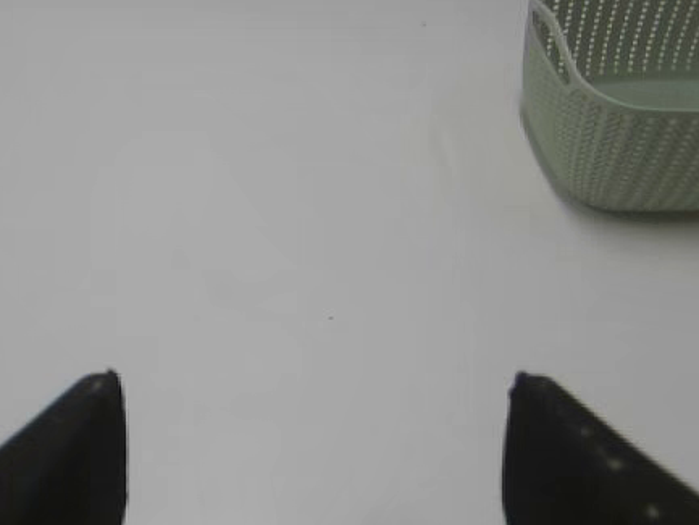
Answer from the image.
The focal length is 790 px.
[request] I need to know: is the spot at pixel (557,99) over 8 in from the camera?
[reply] yep
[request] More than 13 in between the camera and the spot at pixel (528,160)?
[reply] yep
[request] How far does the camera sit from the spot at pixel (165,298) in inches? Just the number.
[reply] 16.3
